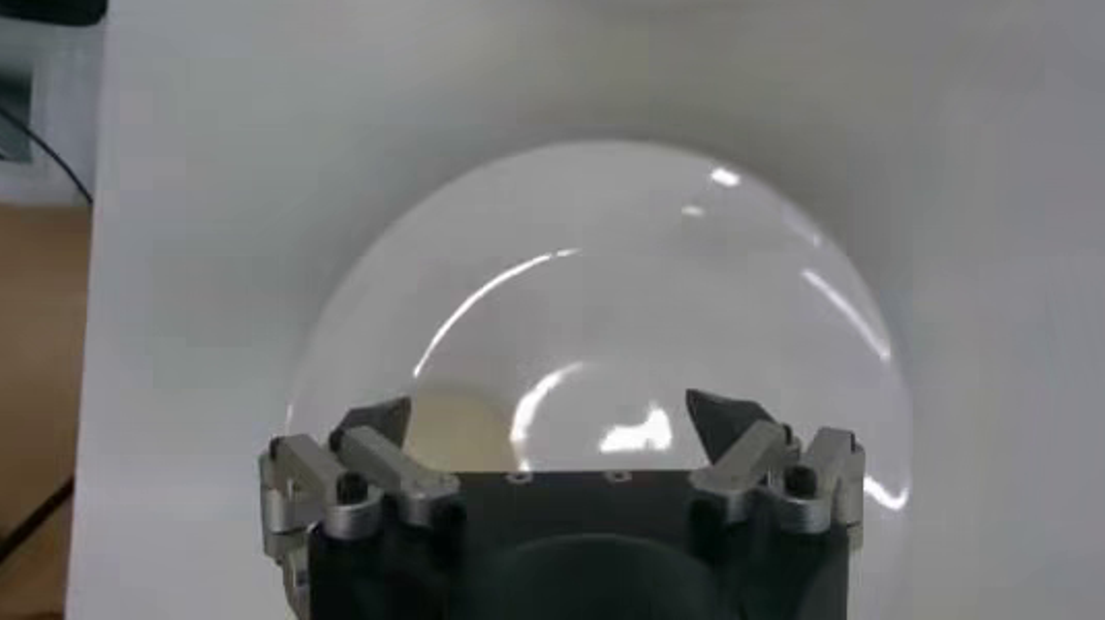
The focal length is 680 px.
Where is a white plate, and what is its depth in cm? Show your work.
Location: (606, 277)
Edge pixels: (370, 251), (910, 429)
Apparent size = √((910 − 370)² + (429 − 251)²) = 569 px
True size ≈ 28.1 cm
Depth = focal length × true size / apparent size = 680 × 28.1 / 569 = 33.6 cm
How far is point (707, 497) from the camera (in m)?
0.153
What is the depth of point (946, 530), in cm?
37.9
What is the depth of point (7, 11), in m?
0.757
